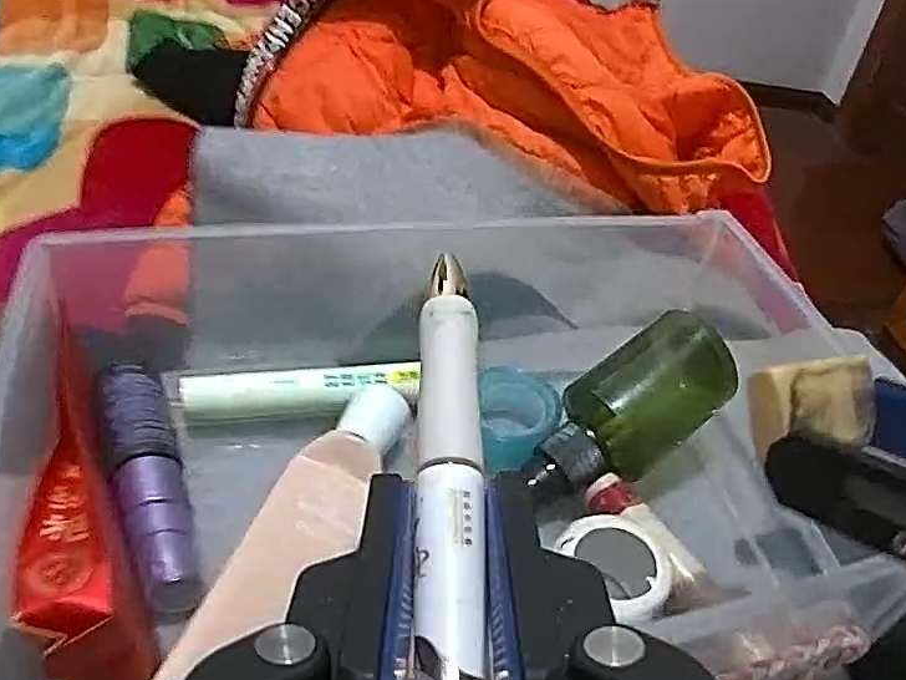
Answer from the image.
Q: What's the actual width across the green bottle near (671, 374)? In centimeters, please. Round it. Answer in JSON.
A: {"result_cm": 4}
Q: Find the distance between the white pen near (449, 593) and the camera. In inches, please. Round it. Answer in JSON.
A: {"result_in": 4}
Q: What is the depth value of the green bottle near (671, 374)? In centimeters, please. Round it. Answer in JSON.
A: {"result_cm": 26}
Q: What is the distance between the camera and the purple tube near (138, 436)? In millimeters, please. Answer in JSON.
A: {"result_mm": 225}
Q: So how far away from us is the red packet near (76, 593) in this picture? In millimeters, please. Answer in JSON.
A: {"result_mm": 147}
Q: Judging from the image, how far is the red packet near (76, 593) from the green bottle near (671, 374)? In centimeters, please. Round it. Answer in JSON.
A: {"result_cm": 20}
